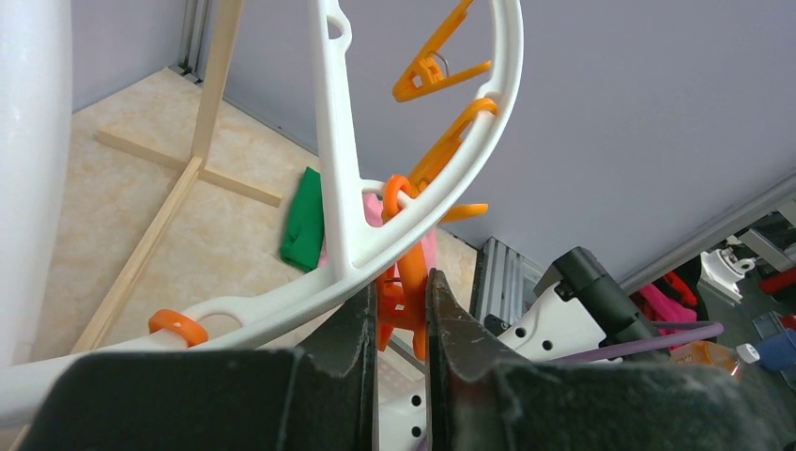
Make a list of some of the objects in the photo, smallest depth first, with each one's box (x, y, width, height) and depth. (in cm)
1. wooden stand: [71, 0, 210, 353]; 58.8 cm
2. green cloth: [280, 167, 44, 105]; 62.1 cm
3. red cloth: [664, 272, 34, 35]; 89.5 cm

